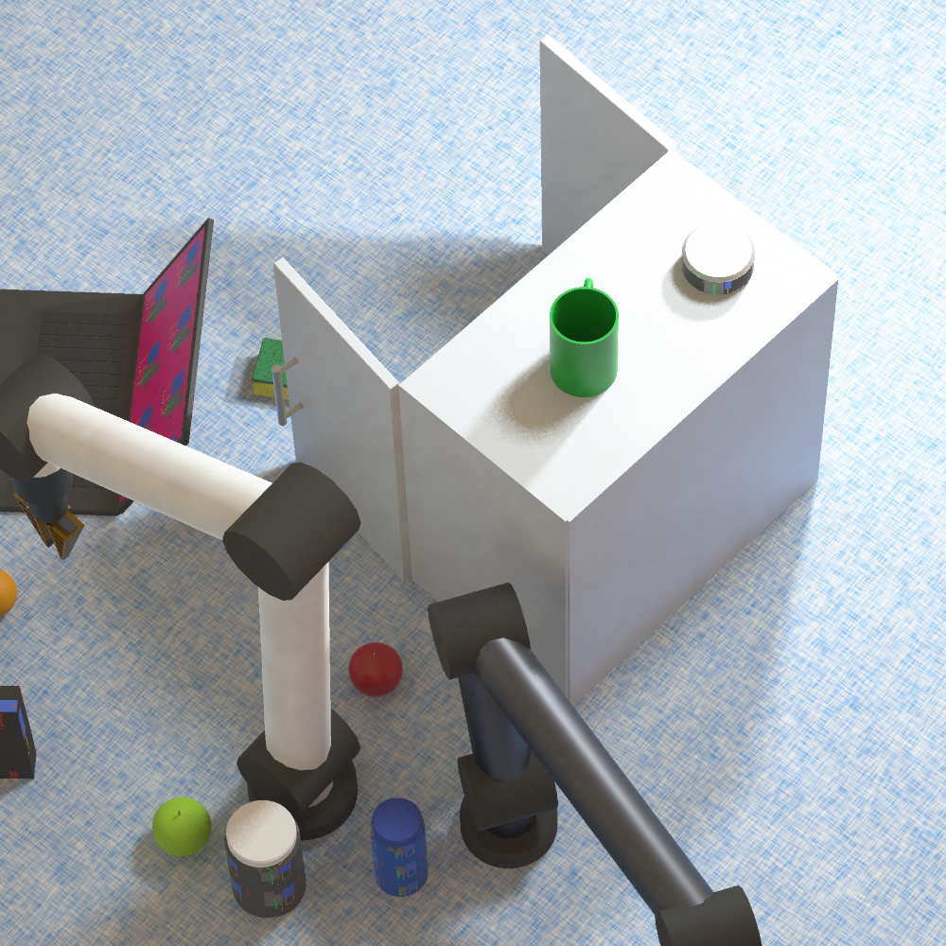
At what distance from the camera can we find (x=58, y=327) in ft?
16.688

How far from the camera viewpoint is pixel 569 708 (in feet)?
14.553

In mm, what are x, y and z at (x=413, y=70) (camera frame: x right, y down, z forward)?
(-80, -544, 5308)

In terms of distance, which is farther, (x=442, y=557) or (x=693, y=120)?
(x=693, y=120)

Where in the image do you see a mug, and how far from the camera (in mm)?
[584,341], 4532 mm

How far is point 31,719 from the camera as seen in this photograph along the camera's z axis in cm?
480.3

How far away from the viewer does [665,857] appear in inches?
171.51

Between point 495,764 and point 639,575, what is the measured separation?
30.4cm

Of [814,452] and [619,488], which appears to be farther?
[814,452]

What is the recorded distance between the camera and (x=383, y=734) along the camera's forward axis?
478.1cm

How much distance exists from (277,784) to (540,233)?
3.068ft

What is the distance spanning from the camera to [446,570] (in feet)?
15.698

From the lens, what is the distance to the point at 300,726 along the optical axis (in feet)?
14.760

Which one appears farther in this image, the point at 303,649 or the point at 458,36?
the point at 458,36

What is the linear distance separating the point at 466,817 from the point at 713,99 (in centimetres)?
113.6

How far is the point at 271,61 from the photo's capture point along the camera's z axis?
5320 mm

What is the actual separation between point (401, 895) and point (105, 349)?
2.855 ft

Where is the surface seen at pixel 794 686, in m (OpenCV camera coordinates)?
(0.393, 0.261, 4.804)
